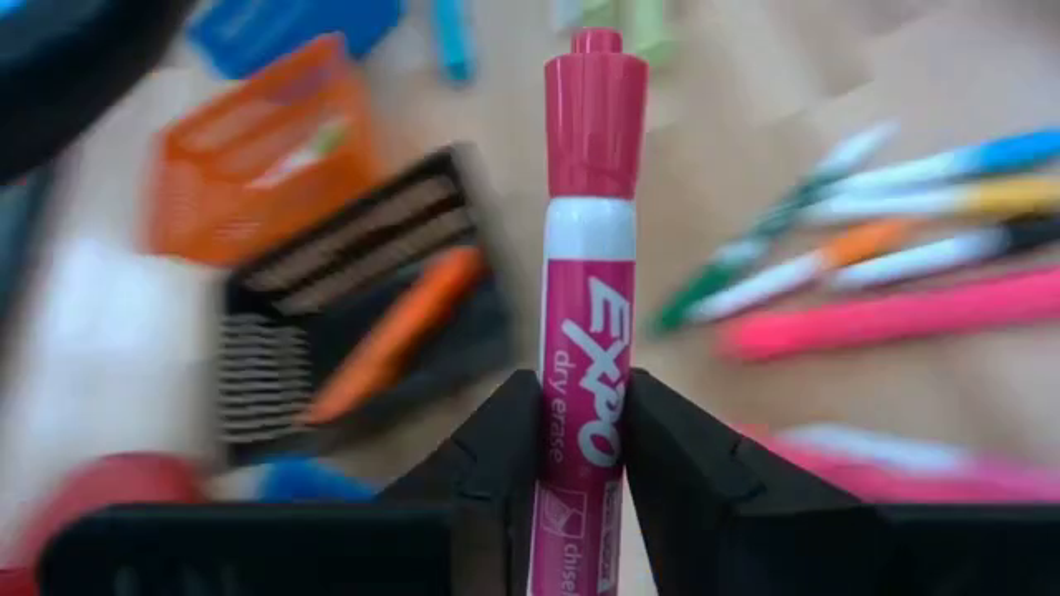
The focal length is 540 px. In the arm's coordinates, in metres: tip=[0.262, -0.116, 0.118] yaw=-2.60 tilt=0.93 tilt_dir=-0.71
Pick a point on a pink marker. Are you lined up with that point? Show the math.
Pink marker: pixel (587, 283)
Going straight down, the gripper lands at: (583, 397)
Gap right in the picture ~ 0.010 m
Gap up in the picture ~ 0.010 m
Picture right, in the arm's axes = (cos(yaw), sin(yaw)) = (cos(-2.60), sin(-2.60)) = (-0.857, -0.516)
Picture up, in the arm's axes = (-sin(yaw), cos(yaw)) = (0.516, -0.857)
Move = gap right * picture right + gap up * picture up = 0.010 * (-0.857, -0.516) + 0.010 * (0.516, -0.857) = (-0.003, -0.014) m
New position = tip + move = (0.262, -0.116) + (-0.003, -0.014) = (0.259, -0.130) m
Length of the move = sqrt((-0.003)**2 + (-0.014)**2) = 0.014 m
Lined up (within 0.02 m)? 0.014 < 0.02, so yes
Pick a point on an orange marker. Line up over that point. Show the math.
Orange marker: pixel (395, 331)
Going straight down, the gripper lands at: (583, 397)
Gap right in the picture ~ -0.129 m
Gap up in the picture ~ 0.085 m
Picture right, in the arm's axes = (cos(yaw), sin(yaw)) = (cos(-2.60), sin(-2.60)) = (-0.857, -0.516)
Picture up, in the arm's axes = (-sin(yaw), cos(yaw)) = (0.516, -0.857)
Move = gap right * picture right + gap up * picture up = -0.129 * (-0.857, -0.516) + 0.085 * (0.516, -0.857) = (0.154, -0.006) m
New position = tip + move = (0.262, -0.116) + (0.154, -0.006) = (0.416, -0.122) m
Length of the move = sqrt(0.154**2 + (-0.006)**2) = 0.154 m
Lined up before the move (within 0.02 m)? 0.154 >= 0.02, so no
